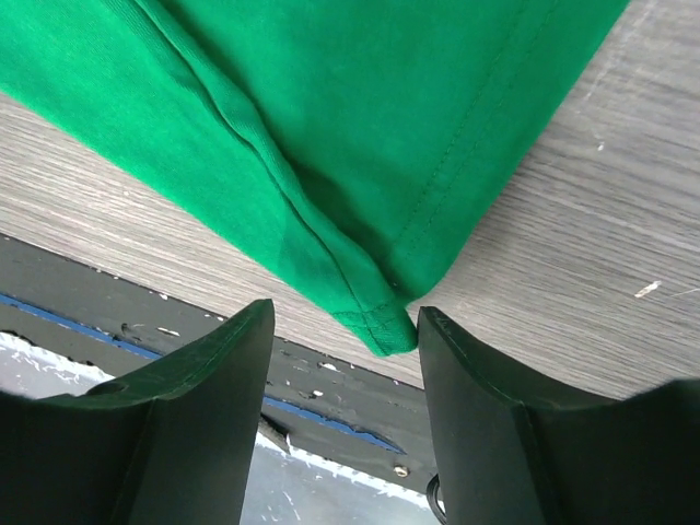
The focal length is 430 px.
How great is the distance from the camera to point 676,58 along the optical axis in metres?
0.095

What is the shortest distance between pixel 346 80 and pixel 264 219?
0.057 m

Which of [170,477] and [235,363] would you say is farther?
[235,363]

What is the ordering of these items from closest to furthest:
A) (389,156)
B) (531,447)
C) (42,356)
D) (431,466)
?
(531,447)
(389,156)
(431,466)
(42,356)

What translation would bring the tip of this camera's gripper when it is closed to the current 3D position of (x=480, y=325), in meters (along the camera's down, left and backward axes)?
(0.007, -0.053, -0.017)

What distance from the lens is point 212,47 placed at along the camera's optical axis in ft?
0.392

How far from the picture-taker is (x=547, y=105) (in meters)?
0.107

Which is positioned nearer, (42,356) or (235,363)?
(235,363)

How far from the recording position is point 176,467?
0.069 metres

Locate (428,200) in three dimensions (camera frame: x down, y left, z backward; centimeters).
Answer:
(-1.9, -2.3, -13.1)

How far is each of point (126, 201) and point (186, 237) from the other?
0.028 m

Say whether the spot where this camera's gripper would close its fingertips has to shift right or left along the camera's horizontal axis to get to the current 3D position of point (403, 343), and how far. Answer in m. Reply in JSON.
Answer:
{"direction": "right", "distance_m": 0.021}

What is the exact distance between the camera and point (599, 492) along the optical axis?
0.047m

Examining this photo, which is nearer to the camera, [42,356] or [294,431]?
[294,431]

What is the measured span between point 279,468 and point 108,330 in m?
0.157

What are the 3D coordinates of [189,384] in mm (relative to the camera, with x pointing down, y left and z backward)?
(22, 29, -76)

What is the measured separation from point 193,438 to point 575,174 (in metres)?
0.114

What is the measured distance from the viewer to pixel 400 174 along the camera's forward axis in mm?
129

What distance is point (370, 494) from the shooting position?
29.8 cm

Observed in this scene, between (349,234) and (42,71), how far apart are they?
11.4 centimetres

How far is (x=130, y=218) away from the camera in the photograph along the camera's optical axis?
0.598ft

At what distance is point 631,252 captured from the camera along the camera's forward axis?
0.129 m

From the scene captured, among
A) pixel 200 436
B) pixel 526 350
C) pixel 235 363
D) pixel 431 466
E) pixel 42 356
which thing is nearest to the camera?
pixel 200 436

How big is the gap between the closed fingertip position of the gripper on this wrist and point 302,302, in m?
0.042

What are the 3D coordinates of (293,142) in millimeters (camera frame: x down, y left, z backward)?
(-36, 18, -131)

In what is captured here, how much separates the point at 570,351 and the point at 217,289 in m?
0.152

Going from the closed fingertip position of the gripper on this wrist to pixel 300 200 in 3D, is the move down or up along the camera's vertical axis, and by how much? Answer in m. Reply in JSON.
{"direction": "up", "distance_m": 0.037}
